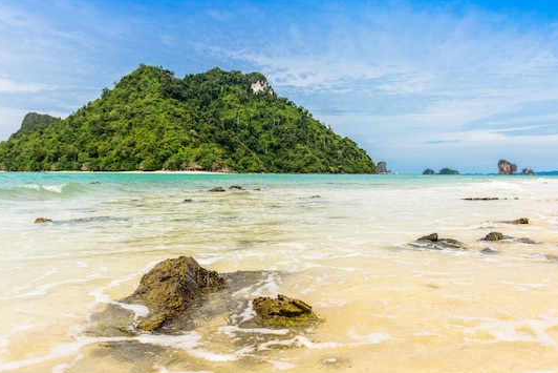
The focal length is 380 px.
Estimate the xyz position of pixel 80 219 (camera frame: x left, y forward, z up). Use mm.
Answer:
(7000, 13680, -1152)

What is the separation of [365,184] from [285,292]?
48.1m

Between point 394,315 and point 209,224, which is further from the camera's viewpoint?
point 209,224

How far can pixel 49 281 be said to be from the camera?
614cm

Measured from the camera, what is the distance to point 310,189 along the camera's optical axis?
3731 cm

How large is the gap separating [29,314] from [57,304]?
0.38 meters

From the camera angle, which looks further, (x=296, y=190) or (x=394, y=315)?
(x=296, y=190)

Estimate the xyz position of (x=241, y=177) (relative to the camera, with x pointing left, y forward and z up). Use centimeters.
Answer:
(772, 7990, 193)

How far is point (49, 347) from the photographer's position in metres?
3.80

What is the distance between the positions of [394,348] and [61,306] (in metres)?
4.11

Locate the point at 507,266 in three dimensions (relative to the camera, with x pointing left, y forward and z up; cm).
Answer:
(-407, 674, -143)

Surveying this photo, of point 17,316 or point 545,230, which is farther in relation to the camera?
point 545,230

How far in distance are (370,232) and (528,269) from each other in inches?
180

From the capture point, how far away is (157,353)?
11.8ft

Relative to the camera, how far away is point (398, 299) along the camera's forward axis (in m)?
5.03

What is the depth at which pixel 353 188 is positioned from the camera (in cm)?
3979

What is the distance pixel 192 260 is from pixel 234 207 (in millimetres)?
13373

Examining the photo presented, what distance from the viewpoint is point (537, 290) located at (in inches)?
209

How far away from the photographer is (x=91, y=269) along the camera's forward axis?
6817mm

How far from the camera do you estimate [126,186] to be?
121 ft

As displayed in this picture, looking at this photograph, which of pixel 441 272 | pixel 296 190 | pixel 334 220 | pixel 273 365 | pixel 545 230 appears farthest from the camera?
pixel 296 190

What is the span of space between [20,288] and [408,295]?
5.62 m

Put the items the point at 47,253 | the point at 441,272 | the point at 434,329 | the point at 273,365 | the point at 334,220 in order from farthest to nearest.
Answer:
the point at 334,220 > the point at 47,253 > the point at 441,272 > the point at 434,329 > the point at 273,365
